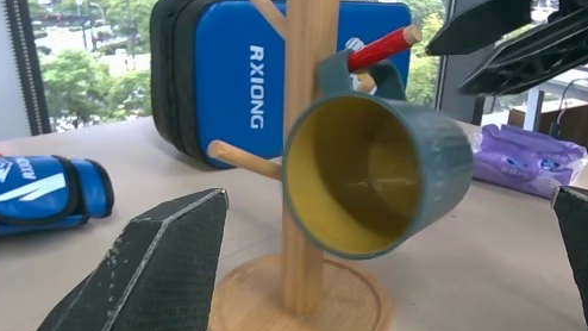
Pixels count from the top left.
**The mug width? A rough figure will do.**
8 cm

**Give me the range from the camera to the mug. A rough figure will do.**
29 cm

